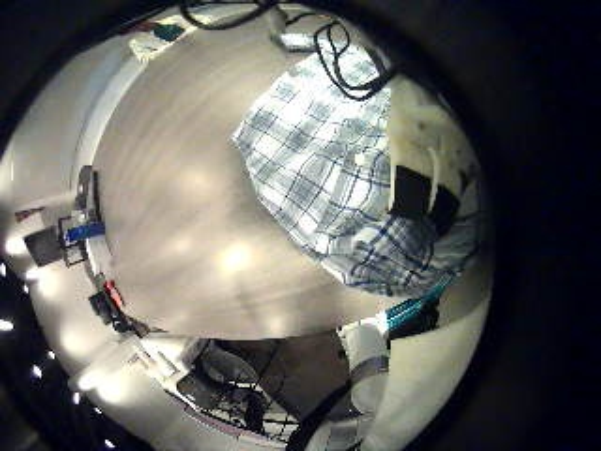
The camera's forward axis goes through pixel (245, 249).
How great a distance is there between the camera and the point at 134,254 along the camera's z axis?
0.43 m

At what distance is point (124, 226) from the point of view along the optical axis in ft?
1.39

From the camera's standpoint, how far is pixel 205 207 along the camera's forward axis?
257 millimetres

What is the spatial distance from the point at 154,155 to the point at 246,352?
193.2cm

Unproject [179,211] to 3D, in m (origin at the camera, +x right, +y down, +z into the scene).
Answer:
(-0.144, -0.085, 0.287)

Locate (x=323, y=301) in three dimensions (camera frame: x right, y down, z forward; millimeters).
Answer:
(136, 88, 213)

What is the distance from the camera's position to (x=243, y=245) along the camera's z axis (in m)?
0.25

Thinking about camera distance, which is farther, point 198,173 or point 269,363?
point 269,363

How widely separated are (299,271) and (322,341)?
4.470 ft

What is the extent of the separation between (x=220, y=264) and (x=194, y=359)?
49.04 inches

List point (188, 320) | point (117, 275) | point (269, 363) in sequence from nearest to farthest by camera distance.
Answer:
point (188, 320) < point (117, 275) < point (269, 363)

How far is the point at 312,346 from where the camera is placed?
1134 millimetres

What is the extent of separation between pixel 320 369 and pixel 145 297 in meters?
1.84

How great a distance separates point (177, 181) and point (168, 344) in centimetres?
187.8

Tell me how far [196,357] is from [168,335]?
93.1cm

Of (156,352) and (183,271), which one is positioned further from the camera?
(156,352)

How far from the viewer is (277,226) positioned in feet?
0.70

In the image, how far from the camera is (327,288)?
206 mm

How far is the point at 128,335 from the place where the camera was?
2.61 m

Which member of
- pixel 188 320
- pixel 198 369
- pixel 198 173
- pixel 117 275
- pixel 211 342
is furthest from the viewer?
pixel 211 342

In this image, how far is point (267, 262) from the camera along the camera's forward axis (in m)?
0.24

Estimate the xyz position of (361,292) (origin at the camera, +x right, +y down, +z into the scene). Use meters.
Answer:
(0.191, 0.069, 0.182)

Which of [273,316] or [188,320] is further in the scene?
[188,320]
